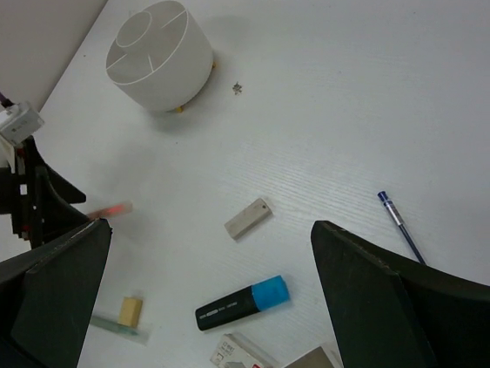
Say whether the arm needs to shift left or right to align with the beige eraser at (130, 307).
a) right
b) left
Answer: b) left
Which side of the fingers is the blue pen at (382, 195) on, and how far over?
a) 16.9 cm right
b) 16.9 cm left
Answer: a) 16.9 cm right
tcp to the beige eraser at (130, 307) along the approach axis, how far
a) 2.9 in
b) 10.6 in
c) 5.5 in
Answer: a) 2.9 in
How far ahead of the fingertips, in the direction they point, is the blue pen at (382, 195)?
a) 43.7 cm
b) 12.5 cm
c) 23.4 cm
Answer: b) 12.5 cm
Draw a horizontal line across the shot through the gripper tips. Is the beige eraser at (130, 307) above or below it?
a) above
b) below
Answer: b) below
